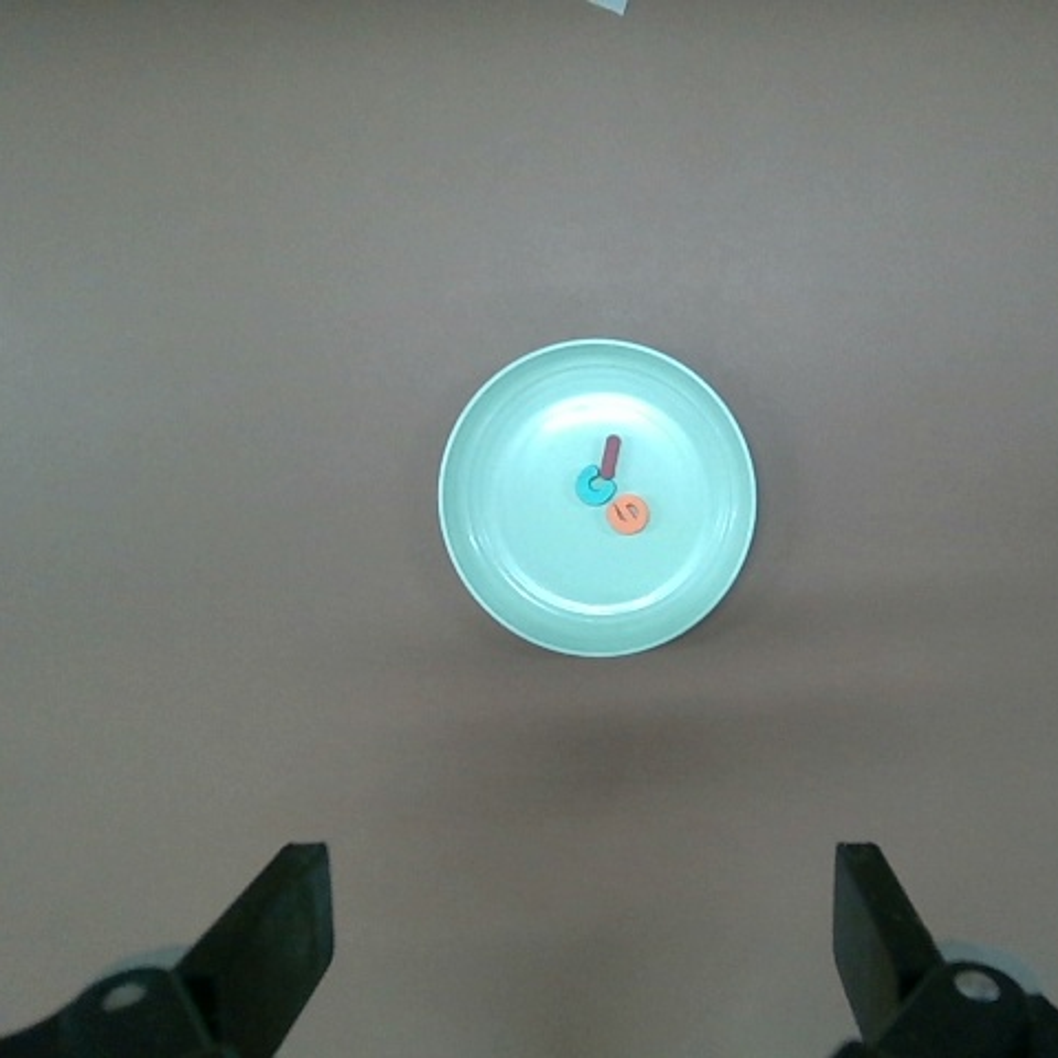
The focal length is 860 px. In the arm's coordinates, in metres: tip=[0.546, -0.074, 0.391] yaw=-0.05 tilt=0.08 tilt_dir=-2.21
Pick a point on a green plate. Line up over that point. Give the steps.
Green plate: pixel (532, 523)
Spot straight below the gripper: (649, 543)
Error right in the image ~ -0.075 m
Error up in the image ~ 0.014 m
Image right, in the arm's axes = (cos(yaw), sin(yaw)) = (cos(-0.05), sin(-0.05)) = (0.999, -0.050)
Image up, in the arm's axes = (-sin(yaw), cos(yaw)) = (0.050, 0.999)
Move = error right * image right + error up * image up = -0.075 * (0.999, -0.050) + 0.014 * (0.050, 0.999) = (-0.074, 0.018) m
Goal = tip + move = (0.546, -0.074) + (-0.074, 0.018) = (0.472, -0.056) m
Length of the move = sqrt((-0.074)**2 + 0.018**2) = 0.076 m
Lined up before moving (within 0.02 m)? 0.076 >= 0.02, so no
